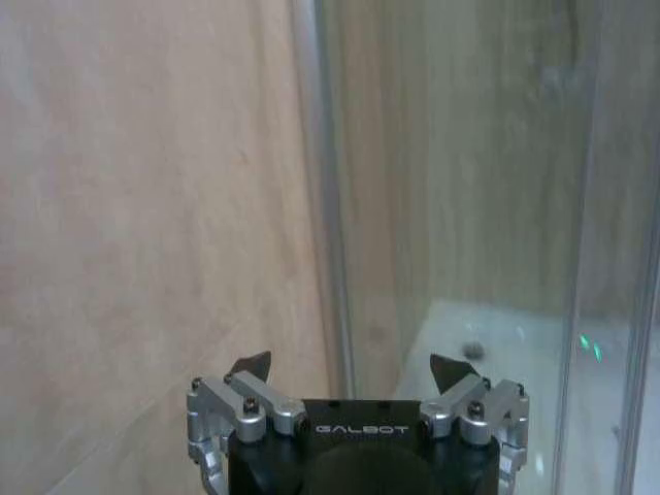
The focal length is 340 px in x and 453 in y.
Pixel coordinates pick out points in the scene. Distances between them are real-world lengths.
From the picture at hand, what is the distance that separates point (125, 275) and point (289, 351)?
29.0 centimetres

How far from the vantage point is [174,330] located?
382 mm

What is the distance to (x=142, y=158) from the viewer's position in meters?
0.34

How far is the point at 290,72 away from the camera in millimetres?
537

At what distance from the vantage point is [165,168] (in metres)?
0.36

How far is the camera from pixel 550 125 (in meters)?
0.44

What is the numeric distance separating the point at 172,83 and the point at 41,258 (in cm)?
18.0

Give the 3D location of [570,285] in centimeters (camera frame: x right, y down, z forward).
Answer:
(33.4, 3.7, 47.0)

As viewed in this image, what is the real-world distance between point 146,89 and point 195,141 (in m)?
0.07

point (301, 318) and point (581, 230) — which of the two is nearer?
point (581, 230)

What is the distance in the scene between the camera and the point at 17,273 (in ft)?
0.86

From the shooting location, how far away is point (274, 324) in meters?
0.53

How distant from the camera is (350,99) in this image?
1.837 ft

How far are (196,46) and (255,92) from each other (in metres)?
0.10

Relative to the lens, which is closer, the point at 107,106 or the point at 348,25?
the point at 107,106

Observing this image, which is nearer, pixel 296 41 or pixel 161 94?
pixel 161 94

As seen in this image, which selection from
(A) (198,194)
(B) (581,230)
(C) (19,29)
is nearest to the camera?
(C) (19,29)

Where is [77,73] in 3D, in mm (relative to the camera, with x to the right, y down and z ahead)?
(-220, -114, 291)

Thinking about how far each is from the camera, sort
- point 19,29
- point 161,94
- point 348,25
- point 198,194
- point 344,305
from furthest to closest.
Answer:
point 344,305 > point 348,25 > point 198,194 > point 161,94 > point 19,29

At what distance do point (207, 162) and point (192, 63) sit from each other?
84 mm

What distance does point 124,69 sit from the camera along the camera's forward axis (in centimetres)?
32.3

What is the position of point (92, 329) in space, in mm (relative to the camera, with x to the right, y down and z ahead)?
(-222, 55, 310)

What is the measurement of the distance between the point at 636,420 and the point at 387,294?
1.260 ft
